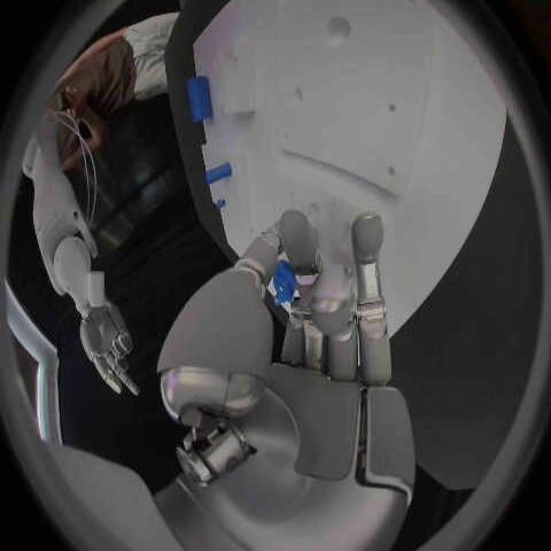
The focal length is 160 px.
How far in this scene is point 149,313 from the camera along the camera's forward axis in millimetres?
747

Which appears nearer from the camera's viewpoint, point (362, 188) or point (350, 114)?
point (350, 114)

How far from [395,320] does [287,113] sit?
0.183m

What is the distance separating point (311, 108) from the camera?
3.55 inches

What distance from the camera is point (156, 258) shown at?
3.313 ft

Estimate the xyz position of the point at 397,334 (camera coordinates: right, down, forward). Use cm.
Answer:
(12.8, 5.0, 13.5)

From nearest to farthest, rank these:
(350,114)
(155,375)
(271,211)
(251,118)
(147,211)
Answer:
(350,114) < (251,118) < (271,211) < (155,375) < (147,211)

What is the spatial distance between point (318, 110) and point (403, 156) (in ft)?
0.213

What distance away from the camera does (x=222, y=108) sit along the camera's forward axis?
16.9cm

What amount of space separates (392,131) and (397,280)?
9.2cm

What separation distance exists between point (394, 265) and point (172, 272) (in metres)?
1.170

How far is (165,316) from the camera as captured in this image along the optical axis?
29.42 inches

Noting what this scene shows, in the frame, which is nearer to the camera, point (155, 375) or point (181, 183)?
point (155, 375)

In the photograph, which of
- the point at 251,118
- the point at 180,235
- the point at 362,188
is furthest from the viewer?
the point at 180,235

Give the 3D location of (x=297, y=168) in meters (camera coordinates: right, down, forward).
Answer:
(0.018, -0.083, 0.135)

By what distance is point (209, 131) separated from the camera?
0.222 m

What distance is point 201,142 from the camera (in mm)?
283

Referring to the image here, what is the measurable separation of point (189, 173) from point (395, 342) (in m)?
0.656

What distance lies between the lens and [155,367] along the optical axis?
581mm

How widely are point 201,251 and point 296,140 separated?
1.096m

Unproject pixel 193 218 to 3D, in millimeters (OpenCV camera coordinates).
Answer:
(-757, -410, 1220)

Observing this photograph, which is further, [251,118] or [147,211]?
[147,211]

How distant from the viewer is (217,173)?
0.189 meters
